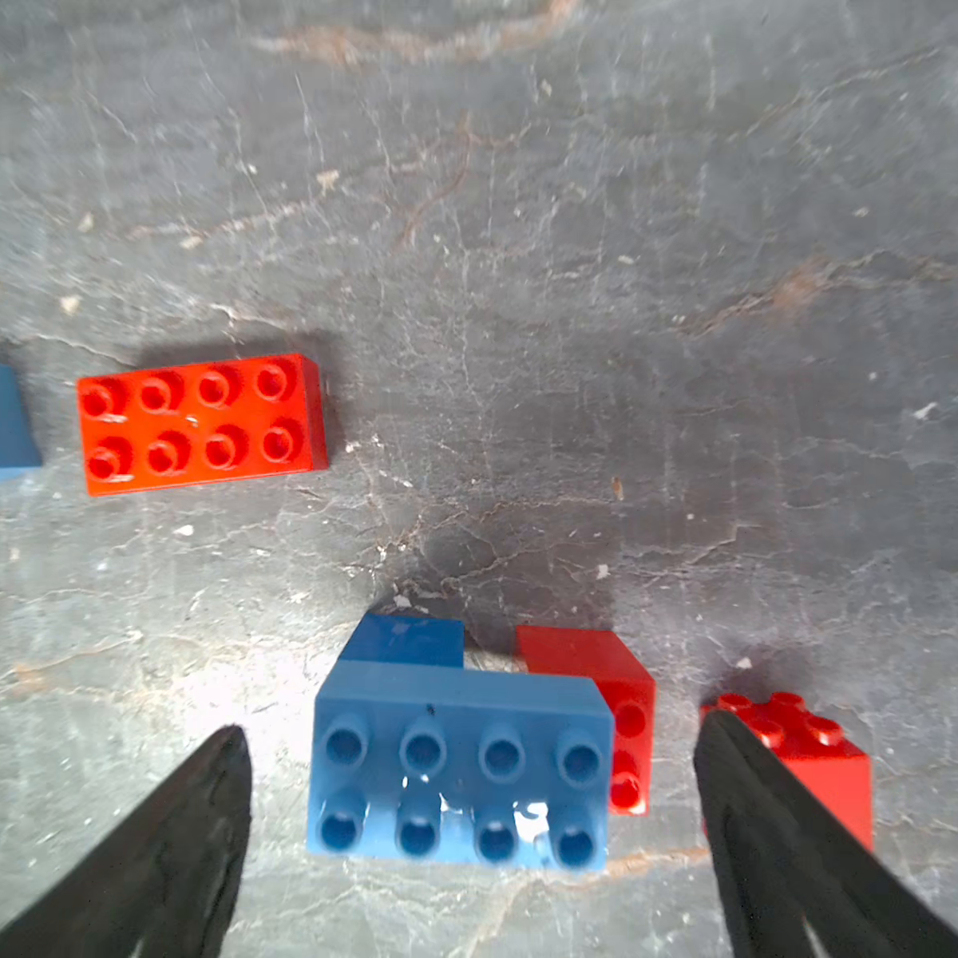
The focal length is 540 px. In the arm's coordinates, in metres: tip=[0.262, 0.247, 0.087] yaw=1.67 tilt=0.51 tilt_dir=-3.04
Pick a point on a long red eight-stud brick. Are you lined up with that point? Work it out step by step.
Long red eight-stud brick: pixel (203, 423)
Spot straight below the gripper: (472, 726)
Offset right in the picture ≈ -0.077 m
Offset up in the picture ≈ 0.063 m
Picture right, in the arm's axes = (cos(yaw), sin(yaw)) = (cos(1.67), sin(1.67)) = (-0.099, 0.995)
Picture up, in the arm's axes = (-sin(yaw), cos(yaw)) = (-0.995, -0.099)
Move = offset right * picture right + offset up * picture up = -0.077 * (-0.099, 0.995) + 0.063 * (-0.995, -0.099) = (-0.055, -0.083) m
Goal = tip + move = (0.262, 0.247) + (-0.055, -0.083) = (0.207, 0.164) m
Length of the move = sqrt((-0.055)^2 + (-0.083)^2) = 0.100 m
Lined up (within 0.02 m)? 0.100 >= 0.02, so no
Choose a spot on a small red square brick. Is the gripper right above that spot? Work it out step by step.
Small red square brick: pixel (807, 754)
Spot straight below the gripper: (472, 726)
Offset right in the picture ≈ 0.090 m
Offset up in the picture ≈ -0.018 m
Picture right, in the arm's axes = (cos(yaw), sin(yaw)) = (cos(1.67), sin(1.67)) = (-0.099, 0.995)
Picture up, in the arm's axes = (-sin(yaw), cos(yaw)) = (-0.995, -0.099)
Move = offset right * picture right + offset up * picture up = 0.090 * (-0.099, 0.995) + (-0.018) * (-0.995, -0.099) = (0.009, 0.091) m
Goal = tip + move = (0.262, 0.247) + (0.009, 0.091) = (0.271, 0.338) m
Length of the move = sqrt(0.009^2 + 0.091^2) = 0.091 m
Lined up (within 0.02 m)? 0.091 >= 0.02, so no
